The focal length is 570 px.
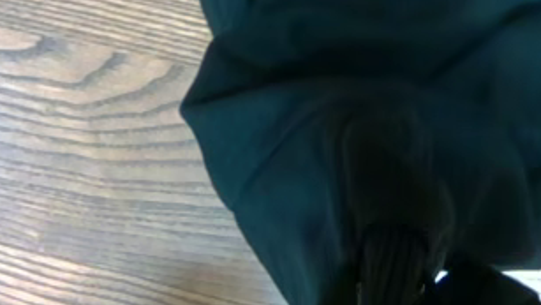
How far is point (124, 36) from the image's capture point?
294mm

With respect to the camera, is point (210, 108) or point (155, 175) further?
point (155, 175)

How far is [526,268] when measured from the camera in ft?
0.842

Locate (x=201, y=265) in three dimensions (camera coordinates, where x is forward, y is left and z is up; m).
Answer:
(0.324, 0.034, -0.059)

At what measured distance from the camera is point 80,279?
34.8 centimetres

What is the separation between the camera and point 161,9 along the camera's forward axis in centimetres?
28.5

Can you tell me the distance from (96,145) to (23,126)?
1.58 inches

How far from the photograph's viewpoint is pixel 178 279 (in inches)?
13.01

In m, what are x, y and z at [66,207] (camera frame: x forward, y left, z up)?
(0.336, 0.106, -0.028)

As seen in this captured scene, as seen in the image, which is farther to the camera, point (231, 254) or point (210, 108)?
point (231, 254)

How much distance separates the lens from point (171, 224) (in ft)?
1.053

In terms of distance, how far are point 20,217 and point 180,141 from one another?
106 mm

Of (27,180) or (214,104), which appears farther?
(27,180)

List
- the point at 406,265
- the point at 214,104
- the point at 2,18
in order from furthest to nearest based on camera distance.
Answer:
the point at 2,18 > the point at 214,104 > the point at 406,265

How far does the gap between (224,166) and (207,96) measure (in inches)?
1.32

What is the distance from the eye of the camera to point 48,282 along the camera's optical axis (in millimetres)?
355

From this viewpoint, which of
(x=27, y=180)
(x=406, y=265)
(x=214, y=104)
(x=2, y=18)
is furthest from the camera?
(x=27, y=180)

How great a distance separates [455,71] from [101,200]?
19.8 centimetres

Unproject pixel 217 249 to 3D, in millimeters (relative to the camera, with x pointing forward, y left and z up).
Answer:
(318, 26, -50)

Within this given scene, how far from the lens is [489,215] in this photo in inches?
9.33

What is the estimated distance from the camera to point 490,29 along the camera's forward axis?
230mm

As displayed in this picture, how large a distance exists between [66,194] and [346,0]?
0.186 metres

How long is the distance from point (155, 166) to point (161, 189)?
13 millimetres
